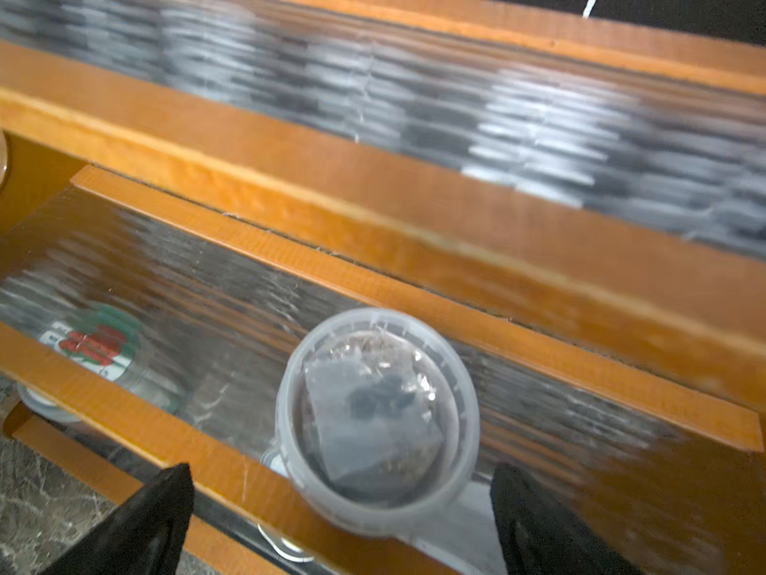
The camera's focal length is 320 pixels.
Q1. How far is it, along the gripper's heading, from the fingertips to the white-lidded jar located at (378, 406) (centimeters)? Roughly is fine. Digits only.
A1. 2

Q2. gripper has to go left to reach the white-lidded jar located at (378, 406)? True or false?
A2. False.

